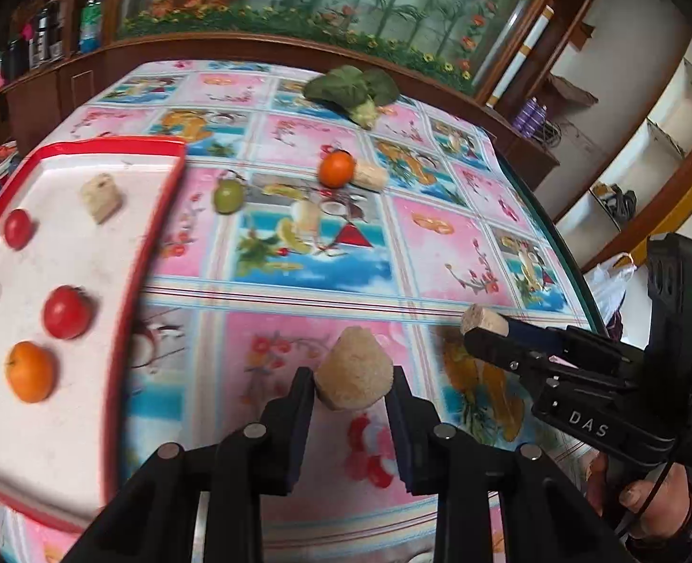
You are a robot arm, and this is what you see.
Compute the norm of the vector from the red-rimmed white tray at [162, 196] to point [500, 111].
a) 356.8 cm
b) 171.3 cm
b
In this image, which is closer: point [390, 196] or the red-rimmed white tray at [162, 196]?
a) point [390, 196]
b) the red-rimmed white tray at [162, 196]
b
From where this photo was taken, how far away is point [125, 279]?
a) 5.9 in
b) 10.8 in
a
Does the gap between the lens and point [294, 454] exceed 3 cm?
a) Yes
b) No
a
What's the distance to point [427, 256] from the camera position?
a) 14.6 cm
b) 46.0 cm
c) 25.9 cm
c
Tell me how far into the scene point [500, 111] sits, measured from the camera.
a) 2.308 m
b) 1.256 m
b
